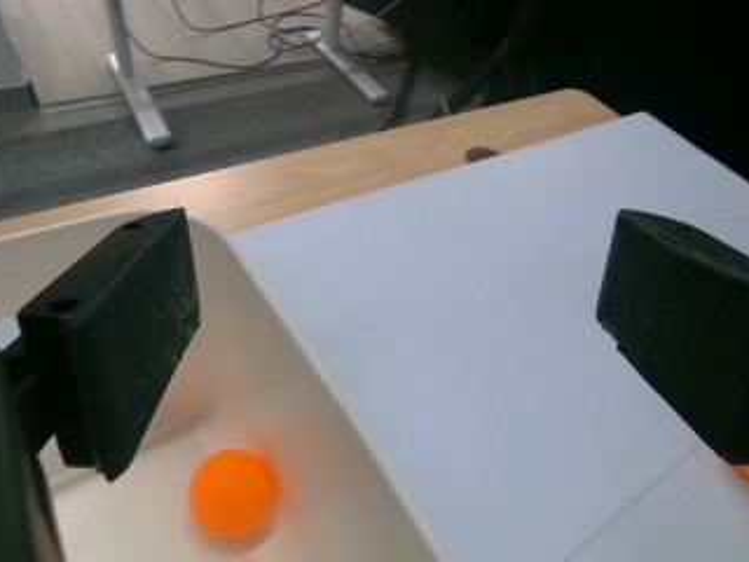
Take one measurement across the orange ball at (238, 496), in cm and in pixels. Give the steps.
True size ≈ 4.5 cm
Edges: (188, 496), (279, 496)
Apparent size = 279 - 188 = 91 px
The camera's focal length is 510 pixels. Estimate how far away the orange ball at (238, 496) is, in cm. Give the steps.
Distance = focal length * true size / apparent size = 510 * 4.5 / 91 = 25.2 cm
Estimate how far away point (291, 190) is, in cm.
46.8
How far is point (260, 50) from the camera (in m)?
2.008
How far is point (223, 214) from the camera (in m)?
0.434
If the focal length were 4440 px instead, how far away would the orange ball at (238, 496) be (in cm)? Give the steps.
Distance = focal length * true size / apparent size = 4440 * 4.5 / 91 = 219.6 cm
